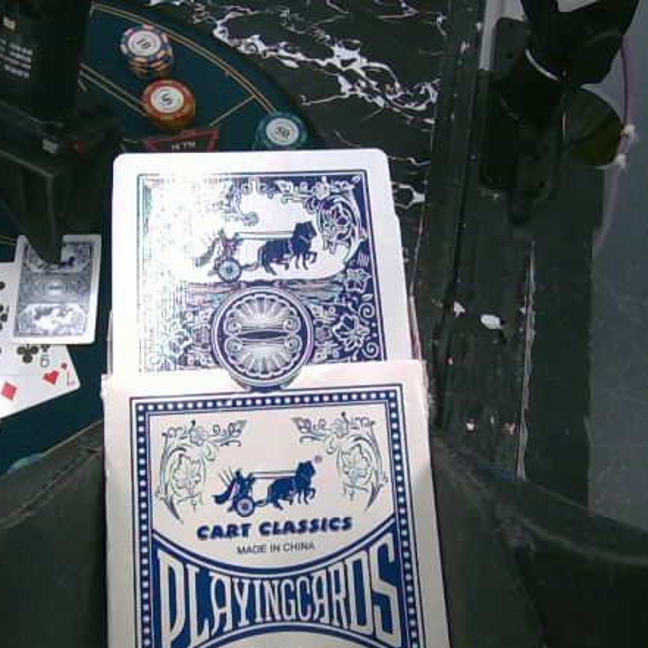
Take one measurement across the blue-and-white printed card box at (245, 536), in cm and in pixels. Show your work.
True size: about 4.2 cm
Edges: (109, 539), (436, 533)
Apparent size = sqrt((436 - 109)^2 + (539 - 533)^2) = 327 px
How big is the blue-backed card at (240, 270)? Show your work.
True size: about 6.2 cm
Edges: (114, 273), (403, 267)
Apparent size = sqrt((403 - 114)^2 + (273 - 267)^2) = 289 px
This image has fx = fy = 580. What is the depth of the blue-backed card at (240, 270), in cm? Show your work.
Distance = focal length * true size / apparent size = 580 * 6.2 / 289 = 12.4 cm
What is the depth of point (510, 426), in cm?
44.3
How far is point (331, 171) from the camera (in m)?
0.132
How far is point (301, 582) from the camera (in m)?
0.107
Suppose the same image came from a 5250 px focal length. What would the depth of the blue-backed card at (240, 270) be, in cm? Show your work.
Distance = focal length * true size / apparent size = 5250 * 6.2 / 289 = 112.6 cm
